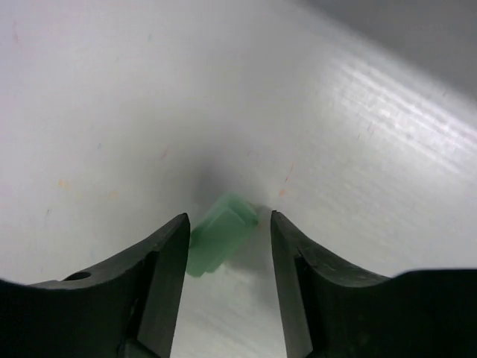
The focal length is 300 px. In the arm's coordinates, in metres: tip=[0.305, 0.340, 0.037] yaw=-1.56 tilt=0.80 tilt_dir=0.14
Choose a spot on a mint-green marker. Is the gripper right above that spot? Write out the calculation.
Mint-green marker: pixel (231, 220)
Where the gripper would land: (229, 219)
Gap right in the picture ≈ 0.001 m
Gap up in the picture ≈ 0.000 m
Picture right, in the arm's axes = (cos(yaw), sin(yaw)) = (cos(-1.56), sin(-1.56)) = (0.011, -1.000)
Picture up, in the arm's axes = (-sin(yaw), cos(yaw)) = (1.000, 0.011)
Move = gap right × picture right + gap up × picture up = 0.001 × (0.011, -1.000) + 0.000 × (1.000, 0.011) = (0.000, -0.001) m
New position = tip + move = (0.305, 0.340) + (0.000, -0.001) = (0.305, 0.339) m
Distance to move = √(0.000² + (-0.001)²) = 0.001 m
Lined up (within 0.02 m)? 0.001 < 0.02, so yes
